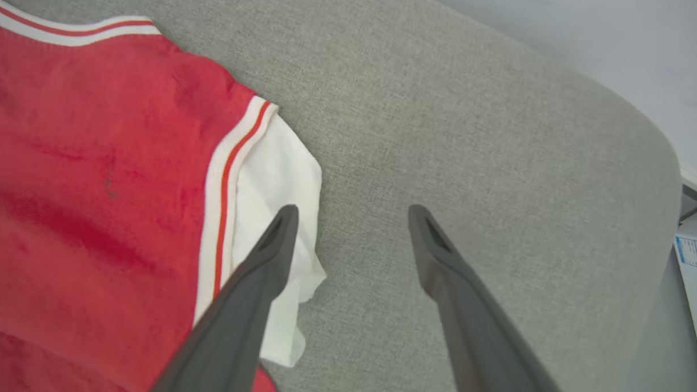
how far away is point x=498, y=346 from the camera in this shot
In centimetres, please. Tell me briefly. Seen from the camera, point x=498, y=346 lies at a depth of 5.9 centimetres.
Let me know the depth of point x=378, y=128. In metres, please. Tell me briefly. The estimated depth of point x=378, y=128 from the camera is 0.195 metres.
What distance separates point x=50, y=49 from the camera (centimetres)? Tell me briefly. Point x=50, y=49 is at a depth of 16.3 centimetres.
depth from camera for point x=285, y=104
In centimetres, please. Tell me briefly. Point x=285, y=104 is at a depth of 18.5 centimetres.
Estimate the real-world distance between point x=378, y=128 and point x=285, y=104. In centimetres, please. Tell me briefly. The distance separating point x=378, y=128 and point x=285, y=104 is roughly 6.5 centimetres.
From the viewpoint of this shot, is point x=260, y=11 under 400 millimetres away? Yes
